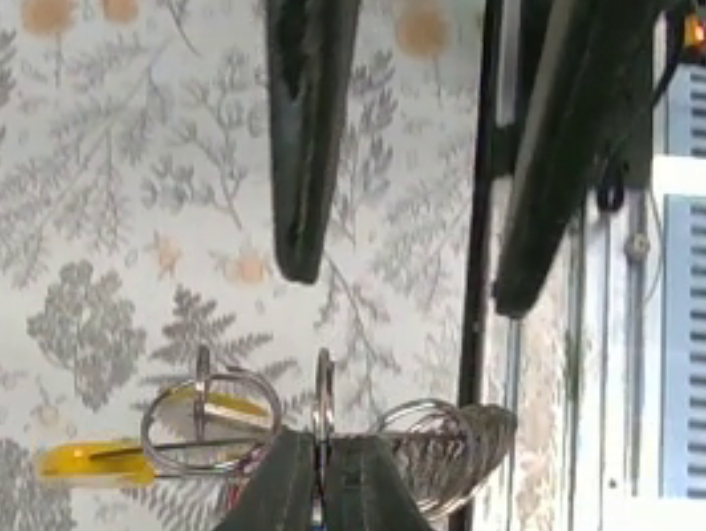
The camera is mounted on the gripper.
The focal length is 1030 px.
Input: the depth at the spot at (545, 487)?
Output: 490 mm
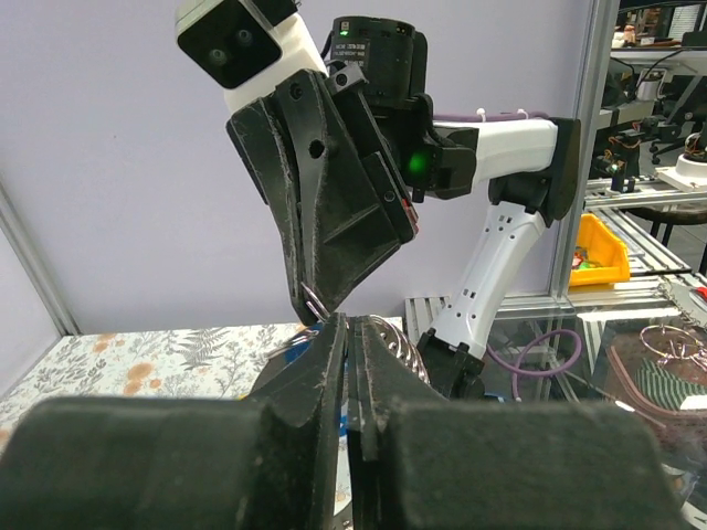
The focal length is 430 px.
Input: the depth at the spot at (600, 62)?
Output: 628 mm
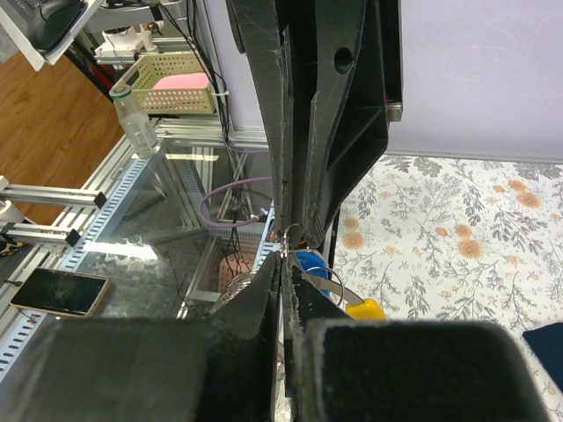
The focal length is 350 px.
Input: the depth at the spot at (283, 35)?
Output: 141 mm
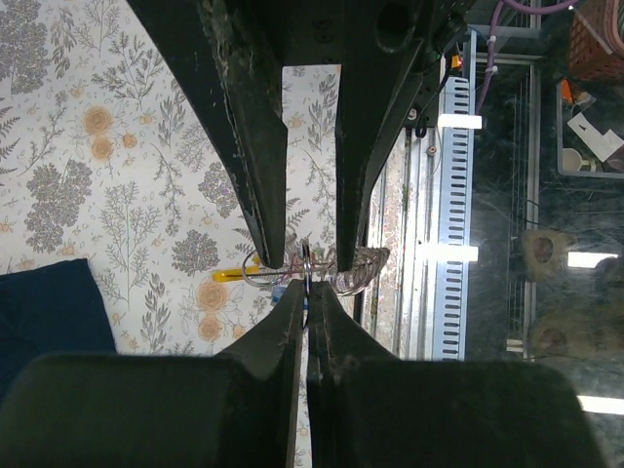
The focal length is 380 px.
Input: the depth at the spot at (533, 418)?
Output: 30 mm
